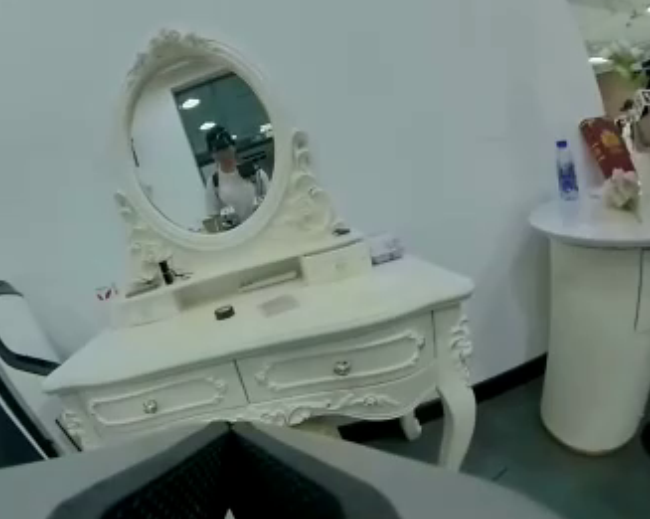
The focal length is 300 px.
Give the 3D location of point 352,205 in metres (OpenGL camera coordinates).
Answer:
(0.087, 0.163, -0.945)

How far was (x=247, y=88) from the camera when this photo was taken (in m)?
0.851

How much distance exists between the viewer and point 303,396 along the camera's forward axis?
59.7cm

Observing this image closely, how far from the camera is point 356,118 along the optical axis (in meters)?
0.907

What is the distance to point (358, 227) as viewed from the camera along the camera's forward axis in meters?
0.959

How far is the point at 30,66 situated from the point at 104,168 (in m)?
0.516

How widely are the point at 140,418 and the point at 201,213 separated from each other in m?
0.624

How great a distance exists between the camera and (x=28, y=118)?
0.646 m

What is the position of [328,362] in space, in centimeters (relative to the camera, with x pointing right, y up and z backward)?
(1.4, -20.0, -58.0)

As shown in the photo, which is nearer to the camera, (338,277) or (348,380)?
(348,380)

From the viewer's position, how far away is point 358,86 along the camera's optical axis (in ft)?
2.930

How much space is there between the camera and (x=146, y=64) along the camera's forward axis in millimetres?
723

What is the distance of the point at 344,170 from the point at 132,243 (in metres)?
0.710

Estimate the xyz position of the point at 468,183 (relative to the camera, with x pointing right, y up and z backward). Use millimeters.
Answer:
(485, 249, -1021)

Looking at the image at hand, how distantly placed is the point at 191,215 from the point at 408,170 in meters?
0.697

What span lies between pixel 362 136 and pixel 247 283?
22.35 inches

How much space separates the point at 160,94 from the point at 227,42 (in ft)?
0.876

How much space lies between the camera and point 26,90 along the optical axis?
62.6cm

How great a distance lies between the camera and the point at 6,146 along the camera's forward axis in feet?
2.081
